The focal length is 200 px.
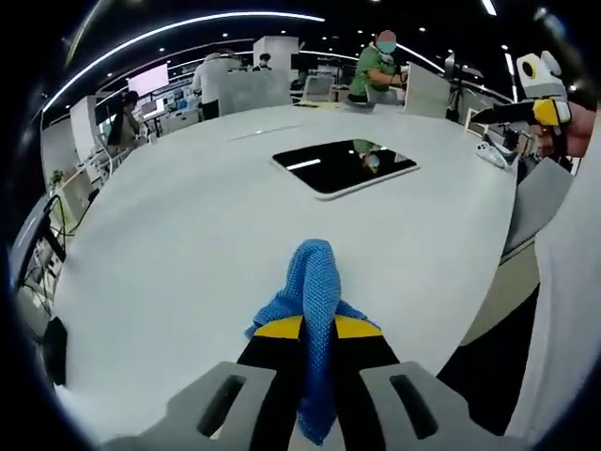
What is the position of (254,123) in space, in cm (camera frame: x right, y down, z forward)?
(-19.8, -37.0, 60.1)

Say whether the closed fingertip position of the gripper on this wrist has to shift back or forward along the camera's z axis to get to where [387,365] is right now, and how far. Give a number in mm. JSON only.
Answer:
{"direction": "back", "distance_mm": 66}

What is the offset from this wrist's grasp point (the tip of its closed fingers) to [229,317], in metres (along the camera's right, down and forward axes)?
(-0.059, 0.014, 0.004)

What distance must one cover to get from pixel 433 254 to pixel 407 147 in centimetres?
34.5

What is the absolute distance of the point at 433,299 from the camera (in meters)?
0.134

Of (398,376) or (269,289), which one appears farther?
(269,289)

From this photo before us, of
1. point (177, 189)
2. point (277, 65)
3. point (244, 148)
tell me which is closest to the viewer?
point (177, 189)

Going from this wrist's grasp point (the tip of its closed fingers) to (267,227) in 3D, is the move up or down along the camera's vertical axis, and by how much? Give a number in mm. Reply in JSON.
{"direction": "up", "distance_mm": 52}

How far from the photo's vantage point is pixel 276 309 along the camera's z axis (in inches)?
4.60

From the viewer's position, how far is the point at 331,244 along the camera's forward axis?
183 mm

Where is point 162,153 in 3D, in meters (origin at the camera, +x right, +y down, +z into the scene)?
(-0.474, -0.242, 0.464)

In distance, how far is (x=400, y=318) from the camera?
0.126 metres

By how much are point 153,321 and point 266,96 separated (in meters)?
1.286

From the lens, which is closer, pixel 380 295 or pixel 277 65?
pixel 380 295

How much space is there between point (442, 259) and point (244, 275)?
0.187m

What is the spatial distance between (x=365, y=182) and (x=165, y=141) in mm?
836

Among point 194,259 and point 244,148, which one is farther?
point 244,148

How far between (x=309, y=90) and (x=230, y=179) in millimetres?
2650

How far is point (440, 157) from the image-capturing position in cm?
39.2

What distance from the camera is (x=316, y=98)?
7.828ft

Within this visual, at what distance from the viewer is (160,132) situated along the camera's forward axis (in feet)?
7.434

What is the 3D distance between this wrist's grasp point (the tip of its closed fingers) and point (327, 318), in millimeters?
28

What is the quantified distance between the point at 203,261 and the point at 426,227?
0.781 feet

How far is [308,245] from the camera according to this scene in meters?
0.141

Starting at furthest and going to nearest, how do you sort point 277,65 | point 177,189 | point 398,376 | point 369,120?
point 277,65, point 369,120, point 177,189, point 398,376

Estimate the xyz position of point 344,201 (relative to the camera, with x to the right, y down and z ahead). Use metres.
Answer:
(0.039, -0.034, 0.234)

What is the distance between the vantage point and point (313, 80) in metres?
2.096
